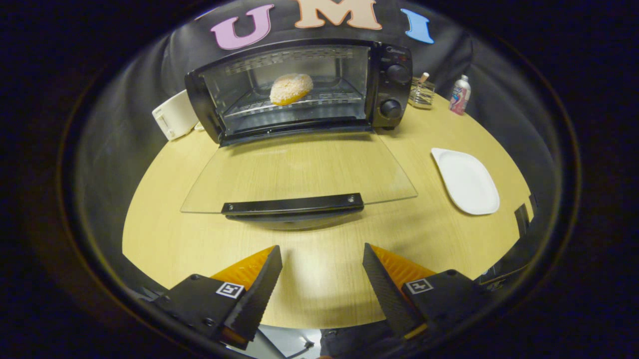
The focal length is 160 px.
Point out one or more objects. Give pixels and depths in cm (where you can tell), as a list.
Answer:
- white plate [467, 182]
- door handle [293, 204]: 14.6 cm
- toaster oven [389, 89]: 18.5 cm
- wooden table [159, 234]
- lowered glass door [299, 172]

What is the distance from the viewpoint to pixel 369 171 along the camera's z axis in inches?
8.47

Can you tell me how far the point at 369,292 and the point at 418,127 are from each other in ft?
1.211

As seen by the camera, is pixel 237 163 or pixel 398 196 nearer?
pixel 398 196

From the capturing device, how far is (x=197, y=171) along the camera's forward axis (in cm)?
23.5

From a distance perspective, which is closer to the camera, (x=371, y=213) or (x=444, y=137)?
(x=371, y=213)

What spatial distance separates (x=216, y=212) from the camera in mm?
181

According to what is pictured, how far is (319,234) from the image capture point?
0.538 feet

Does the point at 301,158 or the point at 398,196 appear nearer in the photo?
the point at 398,196

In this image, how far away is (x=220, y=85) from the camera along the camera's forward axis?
183 millimetres

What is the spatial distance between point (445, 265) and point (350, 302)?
0.385 ft

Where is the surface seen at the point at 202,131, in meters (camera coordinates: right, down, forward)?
(-0.325, -0.167, 0.329)

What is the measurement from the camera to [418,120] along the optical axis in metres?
0.327

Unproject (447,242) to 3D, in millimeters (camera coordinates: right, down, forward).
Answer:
(148, 78, 143)

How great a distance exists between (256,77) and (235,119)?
0.615 feet

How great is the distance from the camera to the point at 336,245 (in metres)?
0.156

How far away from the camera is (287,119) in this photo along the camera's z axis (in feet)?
0.831

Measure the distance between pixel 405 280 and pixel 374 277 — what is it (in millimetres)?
33
